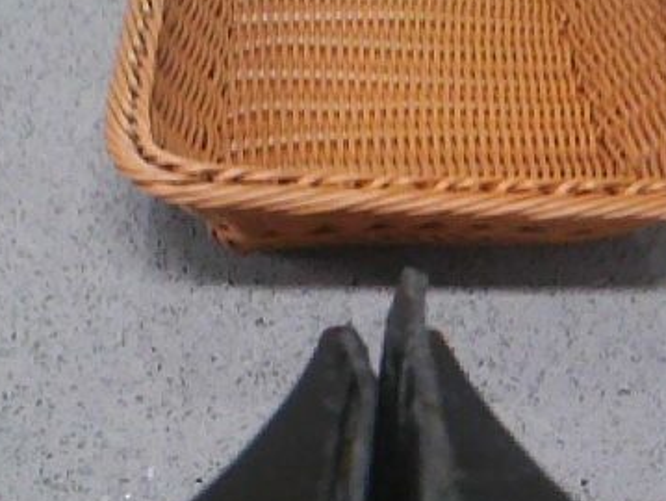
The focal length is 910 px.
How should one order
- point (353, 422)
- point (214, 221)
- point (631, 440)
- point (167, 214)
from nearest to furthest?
point (353, 422) → point (631, 440) → point (214, 221) → point (167, 214)

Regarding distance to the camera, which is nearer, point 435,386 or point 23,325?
point 435,386

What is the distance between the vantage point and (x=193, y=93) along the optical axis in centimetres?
38.2

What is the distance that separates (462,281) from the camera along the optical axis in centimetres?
36.3

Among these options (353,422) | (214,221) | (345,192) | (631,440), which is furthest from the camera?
(214,221)

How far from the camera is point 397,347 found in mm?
113

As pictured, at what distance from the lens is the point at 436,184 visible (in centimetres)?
30.6

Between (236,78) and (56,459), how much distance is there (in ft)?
0.61

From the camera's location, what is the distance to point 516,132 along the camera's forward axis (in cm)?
39.9

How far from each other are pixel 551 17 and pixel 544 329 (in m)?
0.19

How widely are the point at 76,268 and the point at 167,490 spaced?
0.328 feet

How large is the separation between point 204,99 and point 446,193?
13.4 centimetres

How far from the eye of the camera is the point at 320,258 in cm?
36.6

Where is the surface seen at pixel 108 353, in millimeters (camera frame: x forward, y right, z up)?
(335, -80, -36)

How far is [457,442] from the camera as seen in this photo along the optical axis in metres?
0.09

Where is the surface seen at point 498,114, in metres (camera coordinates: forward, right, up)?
(0.408, 0.075, 0.062)

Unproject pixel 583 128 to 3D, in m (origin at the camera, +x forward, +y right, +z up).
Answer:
(0.407, 0.114, 0.055)

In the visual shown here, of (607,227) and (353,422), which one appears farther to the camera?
(607,227)

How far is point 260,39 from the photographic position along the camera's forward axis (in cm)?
43.5

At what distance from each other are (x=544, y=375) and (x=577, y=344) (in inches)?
0.82

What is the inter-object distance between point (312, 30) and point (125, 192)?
126mm

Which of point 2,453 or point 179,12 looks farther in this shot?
point 179,12

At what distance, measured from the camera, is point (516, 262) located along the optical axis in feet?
1.22
